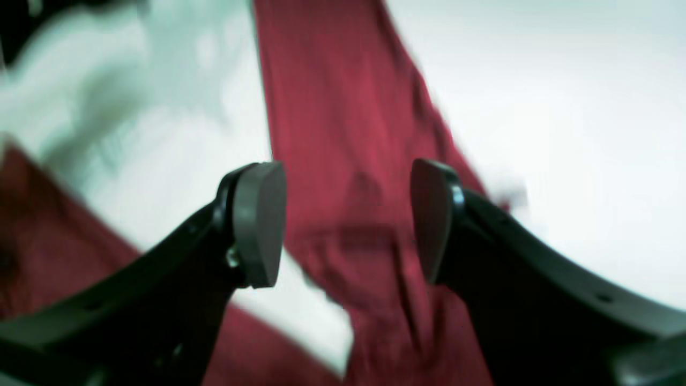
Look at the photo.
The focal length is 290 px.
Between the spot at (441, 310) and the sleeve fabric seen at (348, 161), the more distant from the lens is the sleeve fabric seen at (348, 161).
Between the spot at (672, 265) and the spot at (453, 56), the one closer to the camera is the spot at (672, 265).
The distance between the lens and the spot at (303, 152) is 23.9 centimetres.
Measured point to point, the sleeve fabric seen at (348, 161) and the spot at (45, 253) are 28.1 centimetres apart.
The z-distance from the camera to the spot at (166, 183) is 25.5 centimetres.
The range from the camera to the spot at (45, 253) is 25.7 centimetres.
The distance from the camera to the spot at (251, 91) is 26.5 centimetres.
